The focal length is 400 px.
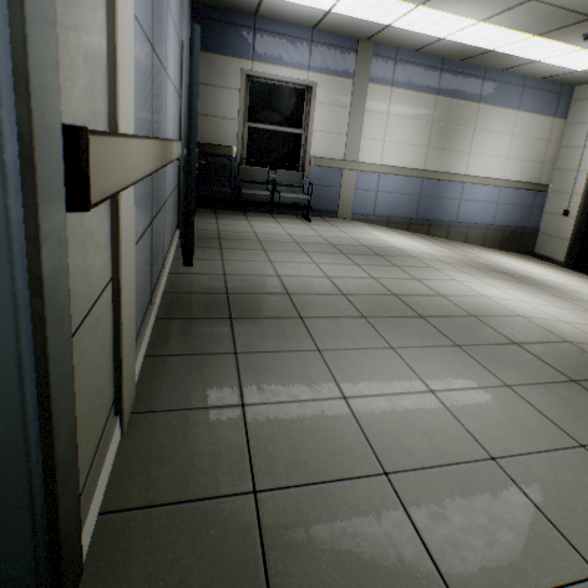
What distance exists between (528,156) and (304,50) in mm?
5467

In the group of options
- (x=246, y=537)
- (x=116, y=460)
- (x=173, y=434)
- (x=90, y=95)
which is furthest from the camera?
(x=173, y=434)

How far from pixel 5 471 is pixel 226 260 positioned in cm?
343

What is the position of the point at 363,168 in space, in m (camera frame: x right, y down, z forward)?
(1.39, -2.50, 7.62)

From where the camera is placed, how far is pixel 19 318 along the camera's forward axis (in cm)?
74

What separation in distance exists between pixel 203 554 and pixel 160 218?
7.43 feet

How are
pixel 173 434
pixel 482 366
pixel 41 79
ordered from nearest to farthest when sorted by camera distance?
pixel 41 79
pixel 173 434
pixel 482 366

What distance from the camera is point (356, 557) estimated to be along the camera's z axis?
126 cm

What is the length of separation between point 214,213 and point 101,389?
19.1 feet

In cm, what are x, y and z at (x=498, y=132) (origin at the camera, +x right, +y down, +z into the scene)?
(443, -349, 796)

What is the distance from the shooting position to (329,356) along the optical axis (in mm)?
2420

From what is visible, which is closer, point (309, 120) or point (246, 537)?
point (246, 537)

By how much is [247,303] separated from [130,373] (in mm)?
1434

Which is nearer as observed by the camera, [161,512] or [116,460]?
[161,512]

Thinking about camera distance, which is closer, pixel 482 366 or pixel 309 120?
pixel 482 366

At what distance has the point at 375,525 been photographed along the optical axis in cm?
136

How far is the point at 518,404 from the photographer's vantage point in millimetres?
2081

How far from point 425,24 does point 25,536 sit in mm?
7083

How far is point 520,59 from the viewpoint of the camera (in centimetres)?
659

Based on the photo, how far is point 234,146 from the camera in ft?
23.3

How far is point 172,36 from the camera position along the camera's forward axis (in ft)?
10.7

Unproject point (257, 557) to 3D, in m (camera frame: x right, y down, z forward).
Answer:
(-0.10, 0.76, 1.25)

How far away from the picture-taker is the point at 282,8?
5.85 meters
